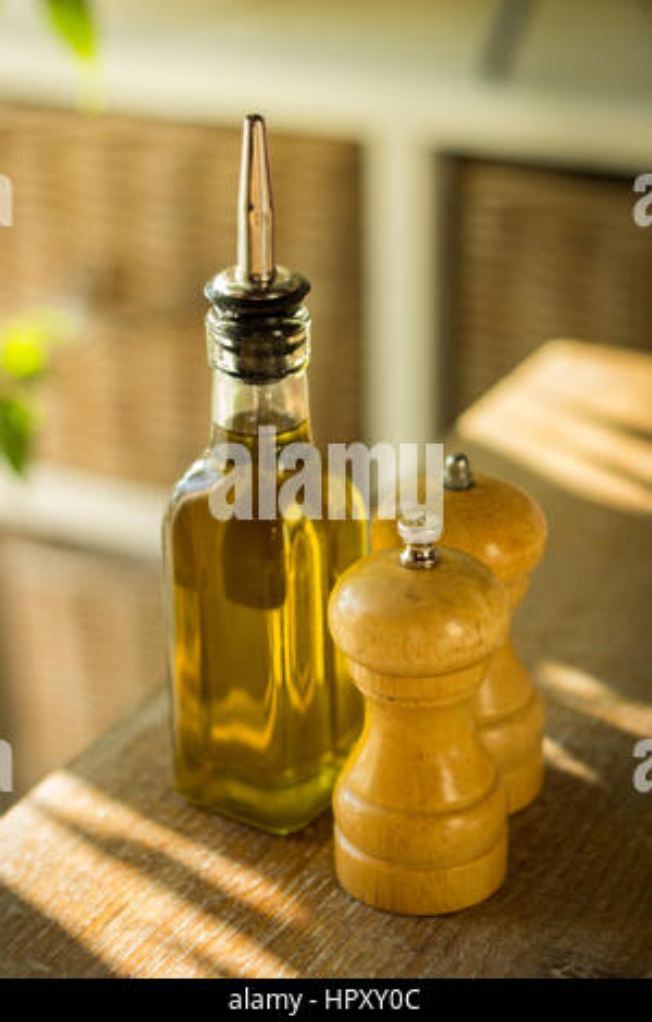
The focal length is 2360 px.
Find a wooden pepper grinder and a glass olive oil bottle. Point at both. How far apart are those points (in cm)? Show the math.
Wooden pepper grinder: pixel (420, 727), depth ~ 75.6 cm
Glass olive oil bottle: pixel (255, 559), depth ~ 78.7 cm
Gap in the image plane ~ 7.6 cm
Depth gap = 78.7 - 75.6 = 3.1 cm
Straight-line distance = sqrt(gap in the image plane**2 + depth gap**2) = sqrt(7.6**2 + 3.1**2) = 8.2 cm
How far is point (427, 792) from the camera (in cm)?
76.1
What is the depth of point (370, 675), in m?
0.74
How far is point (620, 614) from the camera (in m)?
0.96
